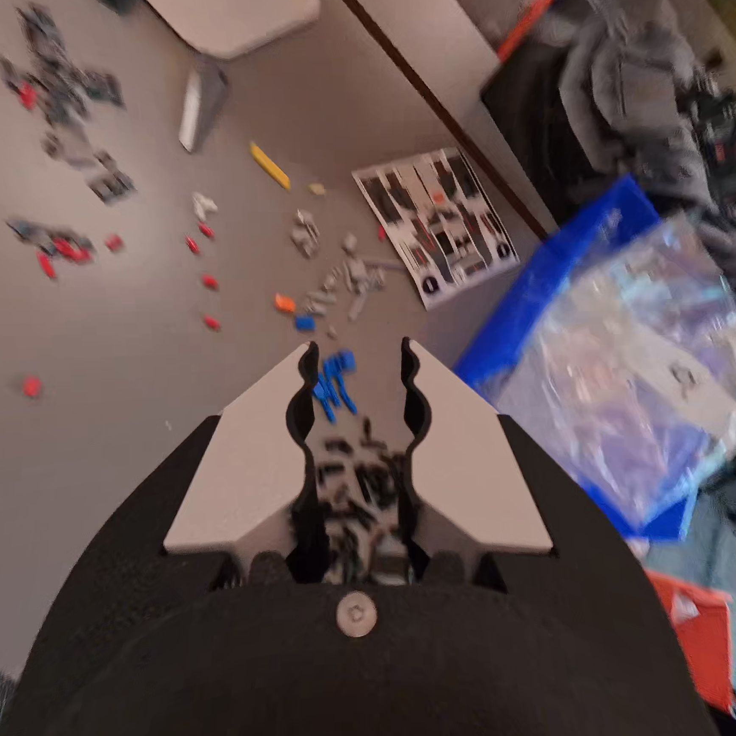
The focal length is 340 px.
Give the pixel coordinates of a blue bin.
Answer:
(571, 277)

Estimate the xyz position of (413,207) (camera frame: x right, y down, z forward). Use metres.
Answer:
(0.046, -0.167, 0.365)

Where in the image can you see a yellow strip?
[270, 164]

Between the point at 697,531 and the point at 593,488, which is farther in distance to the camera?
the point at 697,531

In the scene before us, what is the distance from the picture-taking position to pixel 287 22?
34.0 centimetres

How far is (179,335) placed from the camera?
24.6 cm

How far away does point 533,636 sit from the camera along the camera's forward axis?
1.85 inches

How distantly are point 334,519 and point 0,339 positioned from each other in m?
0.247

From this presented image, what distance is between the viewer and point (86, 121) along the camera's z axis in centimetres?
24.8

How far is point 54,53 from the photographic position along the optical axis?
24.3 centimetres

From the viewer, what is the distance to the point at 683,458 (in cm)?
28.9

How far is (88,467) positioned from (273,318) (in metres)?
0.157

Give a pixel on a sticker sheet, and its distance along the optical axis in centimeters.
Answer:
(437, 224), 37.3 centimeters

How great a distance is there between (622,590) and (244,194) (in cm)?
32.9

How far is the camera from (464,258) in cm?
38.1

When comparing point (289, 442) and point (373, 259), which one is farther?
point (373, 259)

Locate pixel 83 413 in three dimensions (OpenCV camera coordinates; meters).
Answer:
(-0.182, 0.029, 0.213)

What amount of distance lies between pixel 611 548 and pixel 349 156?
1.231ft

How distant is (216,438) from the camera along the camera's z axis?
0.273 ft

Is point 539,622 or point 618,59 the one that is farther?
point 618,59

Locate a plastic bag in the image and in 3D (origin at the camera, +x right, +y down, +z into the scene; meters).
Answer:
(641,356), at (0.239, -0.009, 0.307)

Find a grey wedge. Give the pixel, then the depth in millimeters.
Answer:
(199, 104), 278 millimeters
